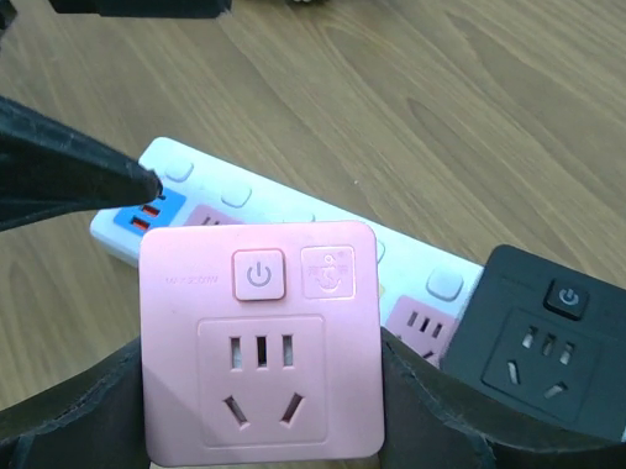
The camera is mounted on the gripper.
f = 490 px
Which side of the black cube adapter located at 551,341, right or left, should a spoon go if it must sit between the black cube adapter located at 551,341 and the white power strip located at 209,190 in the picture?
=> left
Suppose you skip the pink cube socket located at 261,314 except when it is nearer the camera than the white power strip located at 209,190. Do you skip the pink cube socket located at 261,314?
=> no
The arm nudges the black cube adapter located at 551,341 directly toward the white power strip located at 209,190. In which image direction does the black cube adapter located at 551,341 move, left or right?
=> left
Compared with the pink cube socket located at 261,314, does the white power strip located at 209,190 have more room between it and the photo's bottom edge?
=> yes
